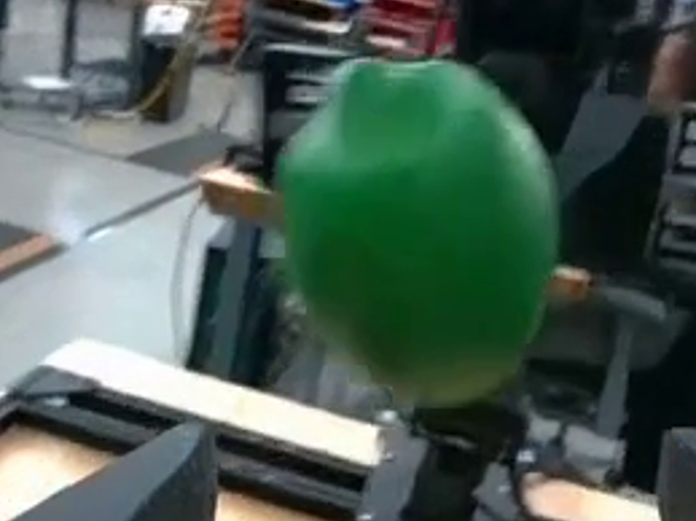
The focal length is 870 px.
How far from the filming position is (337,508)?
713mm

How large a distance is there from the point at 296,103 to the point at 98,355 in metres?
0.590

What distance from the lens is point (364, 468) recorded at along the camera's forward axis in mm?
775

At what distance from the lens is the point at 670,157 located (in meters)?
0.309

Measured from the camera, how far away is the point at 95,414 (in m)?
0.773

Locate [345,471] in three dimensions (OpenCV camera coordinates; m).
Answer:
(-0.002, 0.188, 0.766)

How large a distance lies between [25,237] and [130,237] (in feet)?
1.557

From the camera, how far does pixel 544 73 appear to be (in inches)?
12.87

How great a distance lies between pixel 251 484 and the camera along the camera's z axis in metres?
0.727

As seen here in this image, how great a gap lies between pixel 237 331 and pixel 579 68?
1865mm

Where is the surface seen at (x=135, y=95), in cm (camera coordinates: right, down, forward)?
(-136.6, -105.9, 574.3)

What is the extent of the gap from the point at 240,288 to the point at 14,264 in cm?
179.4

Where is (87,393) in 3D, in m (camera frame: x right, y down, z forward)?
(-0.239, 0.123, 0.799)

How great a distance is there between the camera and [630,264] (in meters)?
0.310

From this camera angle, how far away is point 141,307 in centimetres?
336.6

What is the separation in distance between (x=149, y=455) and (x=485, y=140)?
0.090m

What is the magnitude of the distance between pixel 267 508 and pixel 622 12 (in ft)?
1.706

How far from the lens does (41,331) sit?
2988 mm
